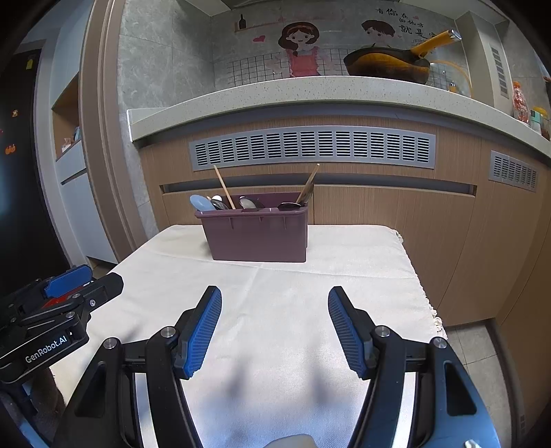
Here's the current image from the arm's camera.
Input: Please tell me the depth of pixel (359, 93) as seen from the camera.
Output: 32.1 cm
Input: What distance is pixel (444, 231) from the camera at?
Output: 41.4 cm
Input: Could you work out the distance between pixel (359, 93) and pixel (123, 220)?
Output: 66.7 cm
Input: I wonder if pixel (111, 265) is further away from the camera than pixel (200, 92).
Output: yes
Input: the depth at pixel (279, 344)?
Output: 22.5 cm
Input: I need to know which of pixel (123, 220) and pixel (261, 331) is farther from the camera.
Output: pixel (123, 220)
